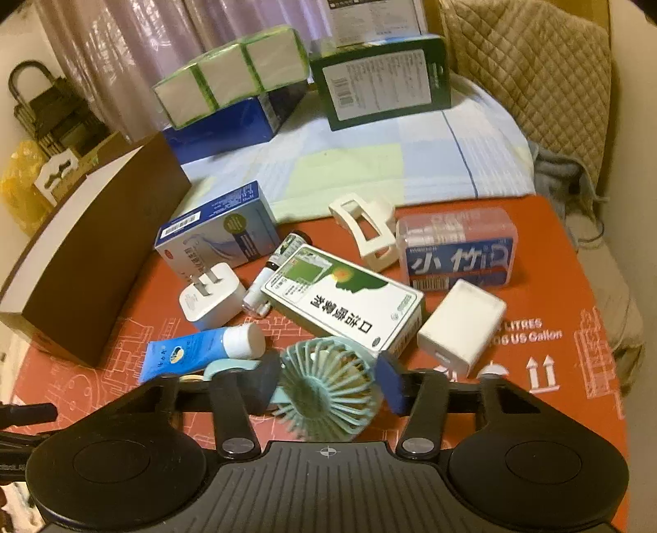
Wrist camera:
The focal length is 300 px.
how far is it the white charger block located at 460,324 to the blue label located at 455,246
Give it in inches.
2.0 in
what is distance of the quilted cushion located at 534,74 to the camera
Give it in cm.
41.8 cm
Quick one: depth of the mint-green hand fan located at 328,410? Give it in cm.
13.1 cm
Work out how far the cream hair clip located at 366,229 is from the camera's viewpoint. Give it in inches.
10.3 in
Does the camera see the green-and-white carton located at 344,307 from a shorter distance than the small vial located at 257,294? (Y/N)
Y
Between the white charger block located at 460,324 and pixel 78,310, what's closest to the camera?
the white charger block located at 460,324
